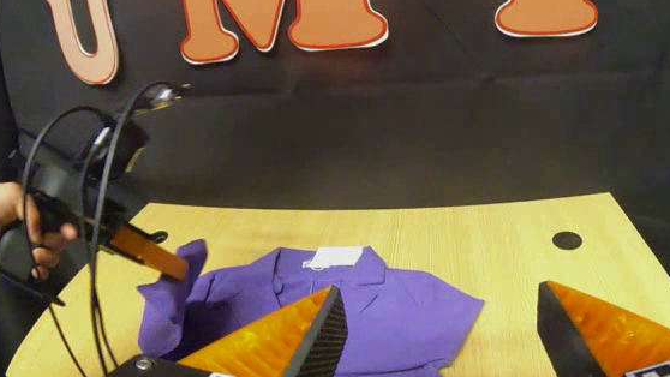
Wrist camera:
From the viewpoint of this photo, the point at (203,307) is 58.0 centimeters away.
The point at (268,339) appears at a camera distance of 12.2 centimeters.
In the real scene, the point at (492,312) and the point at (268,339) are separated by 46.6 centimeters, point to point.
